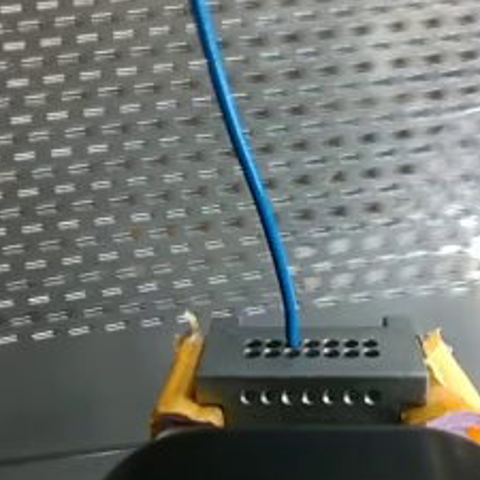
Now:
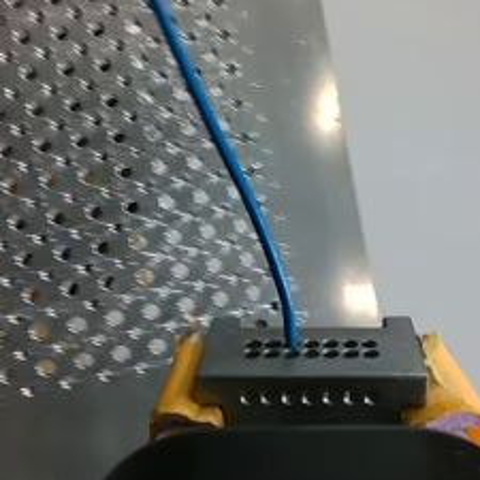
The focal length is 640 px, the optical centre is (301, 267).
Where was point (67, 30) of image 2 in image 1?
out of view
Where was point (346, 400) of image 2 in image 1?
moved
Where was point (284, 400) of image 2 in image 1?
moved
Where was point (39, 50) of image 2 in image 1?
out of view
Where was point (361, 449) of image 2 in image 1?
on the gripper
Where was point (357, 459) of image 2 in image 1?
on the gripper
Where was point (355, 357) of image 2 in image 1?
on the gripper
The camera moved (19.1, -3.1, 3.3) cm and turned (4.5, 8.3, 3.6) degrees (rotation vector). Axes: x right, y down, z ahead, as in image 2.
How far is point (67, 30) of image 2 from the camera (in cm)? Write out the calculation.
Same point in image 1: out of view, so can't triangulate
Depth by eye ≈ 35.9 cm
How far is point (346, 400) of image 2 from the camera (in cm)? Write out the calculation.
Same point in image 1: it moved, so can't triangulate
Depth by eye ≈ 11.2 cm
